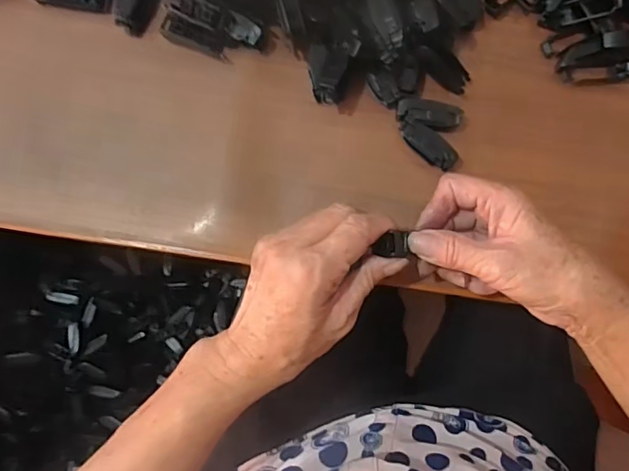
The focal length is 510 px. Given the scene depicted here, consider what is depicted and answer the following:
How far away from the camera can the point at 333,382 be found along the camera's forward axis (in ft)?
1.865

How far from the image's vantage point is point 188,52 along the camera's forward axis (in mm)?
389

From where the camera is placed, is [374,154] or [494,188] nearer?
[494,188]

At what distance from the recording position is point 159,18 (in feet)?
1.273

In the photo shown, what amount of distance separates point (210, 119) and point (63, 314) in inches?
25.30

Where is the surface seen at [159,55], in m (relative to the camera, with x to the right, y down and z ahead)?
(-0.112, -0.134, 0.394)

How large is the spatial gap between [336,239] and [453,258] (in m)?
0.071

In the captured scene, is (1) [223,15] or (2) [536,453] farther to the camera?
(2) [536,453]

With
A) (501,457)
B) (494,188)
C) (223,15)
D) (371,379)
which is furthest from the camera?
(371,379)

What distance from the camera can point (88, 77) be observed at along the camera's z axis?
0.401 metres

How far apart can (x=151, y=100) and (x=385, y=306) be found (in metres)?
0.320

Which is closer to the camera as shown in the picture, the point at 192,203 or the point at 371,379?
the point at 192,203

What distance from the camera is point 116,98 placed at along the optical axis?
0.399 m

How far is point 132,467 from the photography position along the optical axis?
0.299 meters

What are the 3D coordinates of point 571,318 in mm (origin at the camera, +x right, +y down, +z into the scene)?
(151, 49, 281)

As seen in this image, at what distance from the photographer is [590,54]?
36.3 centimetres

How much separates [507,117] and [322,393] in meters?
0.357

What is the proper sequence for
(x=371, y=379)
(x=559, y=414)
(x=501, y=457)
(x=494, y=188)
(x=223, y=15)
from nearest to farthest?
1. (x=494, y=188)
2. (x=223, y=15)
3. (x=501, y=457)
4. (x=371, y=379)
5. (x=559, y=414)

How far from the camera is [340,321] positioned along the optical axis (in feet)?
0.998

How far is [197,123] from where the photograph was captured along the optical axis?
0.391 meters

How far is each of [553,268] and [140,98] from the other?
12.36 inches

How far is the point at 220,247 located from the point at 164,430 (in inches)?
4.99

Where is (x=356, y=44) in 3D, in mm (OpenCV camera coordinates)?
(29, -129, 340)
